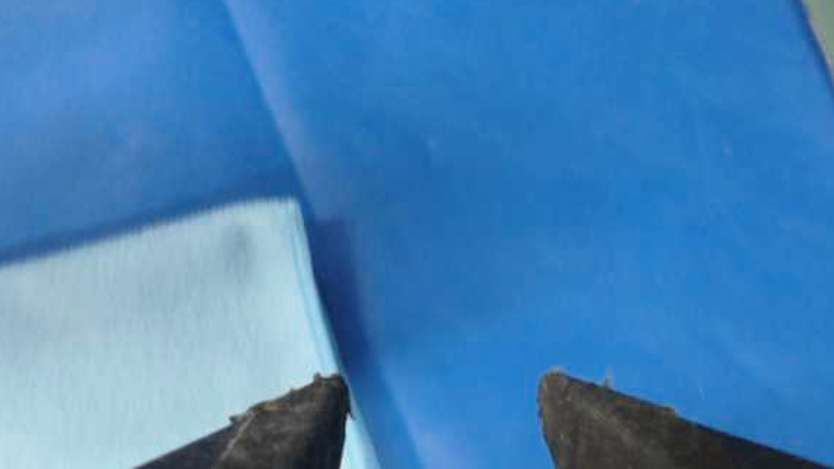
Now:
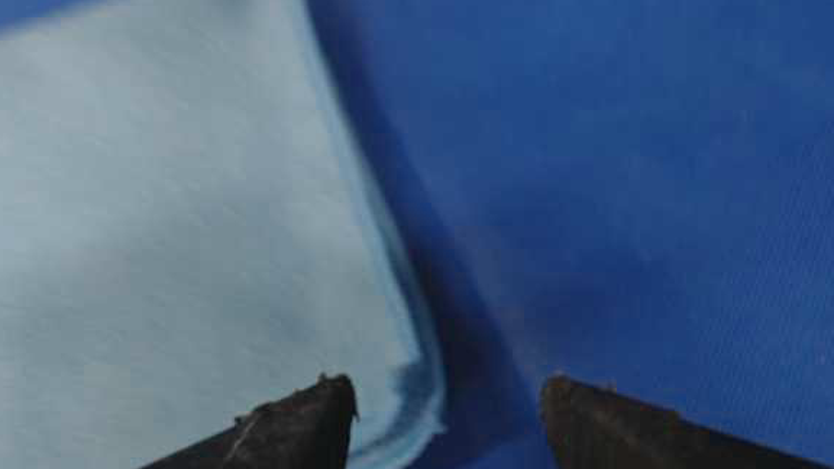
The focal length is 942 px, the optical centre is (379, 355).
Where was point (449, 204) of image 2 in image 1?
out of view
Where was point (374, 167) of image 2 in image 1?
[373, 434]
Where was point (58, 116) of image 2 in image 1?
[64, 366]
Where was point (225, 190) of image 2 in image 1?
hidden
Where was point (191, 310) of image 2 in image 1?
out of view
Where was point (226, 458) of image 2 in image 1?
on the gripper
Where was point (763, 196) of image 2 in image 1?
out of view
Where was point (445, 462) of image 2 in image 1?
out of view
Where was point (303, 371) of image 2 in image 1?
out of view
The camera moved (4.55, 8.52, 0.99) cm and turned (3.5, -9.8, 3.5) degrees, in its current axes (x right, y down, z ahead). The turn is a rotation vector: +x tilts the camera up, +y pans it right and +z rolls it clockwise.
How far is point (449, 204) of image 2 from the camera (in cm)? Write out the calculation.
Same point in image 1: out of view, so can't triangulate
Depth by eye ≈ 24.2 cm
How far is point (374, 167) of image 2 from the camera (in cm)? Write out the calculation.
Same point in image 1: (373, 434)
Lens distortion: small
Corrected for the turn = (373, 434) rotated by (-3.5, 9.8, -3.5) degrees = (543, 489)
Shift in y = 489 - 167 = 322 px
Pixels from centre = 489 - 355 = 134 px
Depth = (focal length * move down - pixels from centre * move ahead) / shift = (942 * 8.52 - 134 * 0.99) / 322 = (8025.84 - 132.66) / 322 = 7893.18 / 322 = 24.5 cm
